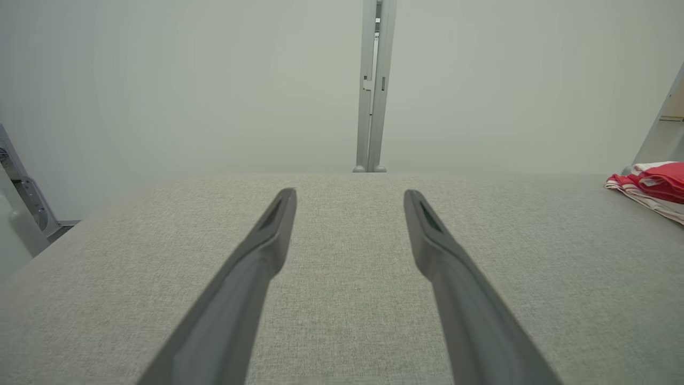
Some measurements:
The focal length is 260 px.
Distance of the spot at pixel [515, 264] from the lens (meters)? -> Maybe 0.274 meters.
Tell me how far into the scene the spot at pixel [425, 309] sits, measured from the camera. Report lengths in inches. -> The depth is 9.0 inches.
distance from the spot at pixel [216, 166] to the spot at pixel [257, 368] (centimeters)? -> 69.7 centimeters
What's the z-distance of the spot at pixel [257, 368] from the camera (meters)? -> 0.188 meters, roughly.
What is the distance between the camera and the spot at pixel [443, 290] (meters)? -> Roughly 0.074 meters.
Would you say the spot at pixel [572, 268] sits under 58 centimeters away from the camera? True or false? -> true
